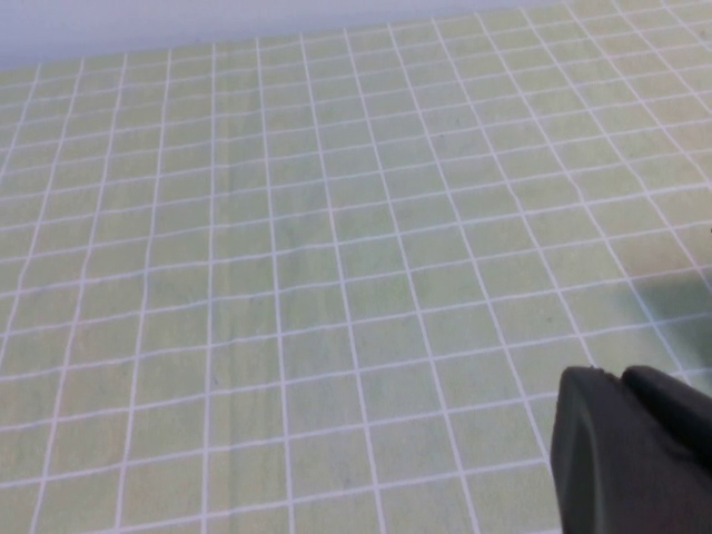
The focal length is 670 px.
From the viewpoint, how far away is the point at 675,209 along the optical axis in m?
0.499

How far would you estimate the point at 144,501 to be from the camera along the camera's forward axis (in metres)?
0.382

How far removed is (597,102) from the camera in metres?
0.599

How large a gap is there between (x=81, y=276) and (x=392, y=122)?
0.295 meters

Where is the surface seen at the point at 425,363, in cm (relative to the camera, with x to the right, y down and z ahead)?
(4.7, 5.5, 42.7)

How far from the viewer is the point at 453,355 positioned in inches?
16.92

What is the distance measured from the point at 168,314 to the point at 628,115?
41.7cm

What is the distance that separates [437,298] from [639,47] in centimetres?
37.4

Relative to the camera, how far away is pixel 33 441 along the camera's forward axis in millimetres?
416

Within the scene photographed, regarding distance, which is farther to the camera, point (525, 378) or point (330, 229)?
point (330, 229)

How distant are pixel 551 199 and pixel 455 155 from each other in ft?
0.305

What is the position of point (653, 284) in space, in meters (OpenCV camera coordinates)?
(0.202, 0.005, 0.453)

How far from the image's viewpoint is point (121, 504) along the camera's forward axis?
0.382m

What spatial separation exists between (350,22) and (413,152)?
24.8cm

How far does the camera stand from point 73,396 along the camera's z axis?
1.434ft

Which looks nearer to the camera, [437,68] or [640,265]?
[640,265]

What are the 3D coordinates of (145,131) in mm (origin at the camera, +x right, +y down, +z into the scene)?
(-196, -137, 639)

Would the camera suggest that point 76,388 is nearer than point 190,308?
Yes

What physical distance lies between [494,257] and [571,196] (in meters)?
0.089

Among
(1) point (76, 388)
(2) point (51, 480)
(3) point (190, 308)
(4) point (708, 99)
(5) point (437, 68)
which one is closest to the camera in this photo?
(2) point (51, 480)

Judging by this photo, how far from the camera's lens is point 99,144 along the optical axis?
2.074 feet

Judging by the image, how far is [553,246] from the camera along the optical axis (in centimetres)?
48.5

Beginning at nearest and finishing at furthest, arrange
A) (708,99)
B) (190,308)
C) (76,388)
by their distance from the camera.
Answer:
(76,388) → (190,308) → (708,99)
